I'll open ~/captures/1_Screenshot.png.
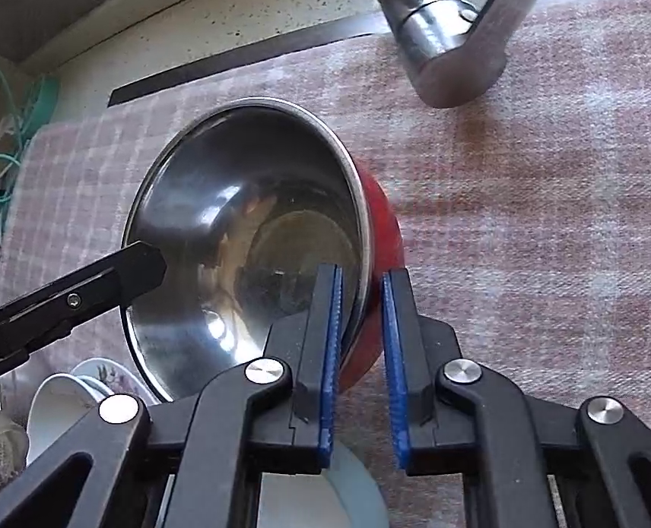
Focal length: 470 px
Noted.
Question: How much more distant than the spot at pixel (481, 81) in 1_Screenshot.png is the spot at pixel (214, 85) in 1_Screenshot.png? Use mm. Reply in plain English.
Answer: The gap is 136 millimetres.

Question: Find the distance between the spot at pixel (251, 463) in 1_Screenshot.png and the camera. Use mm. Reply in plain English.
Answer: Estimated at 69 millimetres.

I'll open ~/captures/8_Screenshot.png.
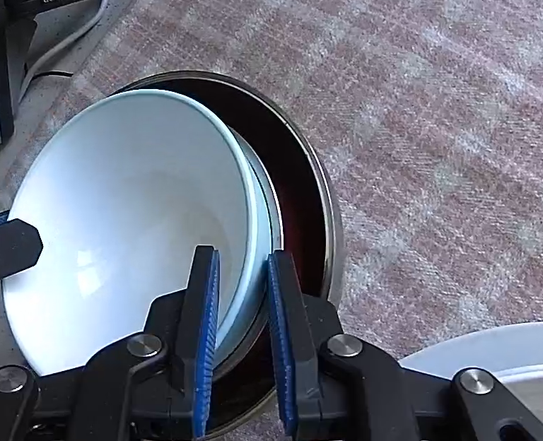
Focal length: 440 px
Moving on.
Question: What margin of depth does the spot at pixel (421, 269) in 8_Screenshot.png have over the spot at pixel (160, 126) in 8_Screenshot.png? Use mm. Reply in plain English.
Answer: Close to 28 millimetres.

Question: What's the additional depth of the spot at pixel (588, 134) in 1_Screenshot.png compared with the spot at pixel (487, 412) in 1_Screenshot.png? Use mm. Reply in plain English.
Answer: My estimate is 99 millimetres.

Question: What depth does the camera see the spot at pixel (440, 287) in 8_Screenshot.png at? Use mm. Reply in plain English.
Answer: It's roughly 178 millimetres from the lens.

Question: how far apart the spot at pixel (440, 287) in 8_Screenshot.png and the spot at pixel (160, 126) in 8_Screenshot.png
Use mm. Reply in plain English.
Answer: Roughly 133 millimetres.

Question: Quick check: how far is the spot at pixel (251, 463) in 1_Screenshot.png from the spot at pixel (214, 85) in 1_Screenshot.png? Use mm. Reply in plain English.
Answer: approx 308 millimetres

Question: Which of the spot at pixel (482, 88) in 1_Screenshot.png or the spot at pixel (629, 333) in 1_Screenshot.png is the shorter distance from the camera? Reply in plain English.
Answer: The spot at pixel (629, 333) in 1_Screenshot.png is in front.

